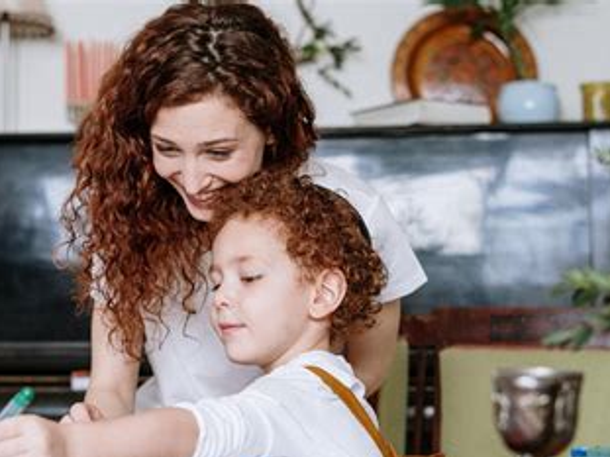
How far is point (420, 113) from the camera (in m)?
3.752
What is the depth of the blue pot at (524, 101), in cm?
373.4
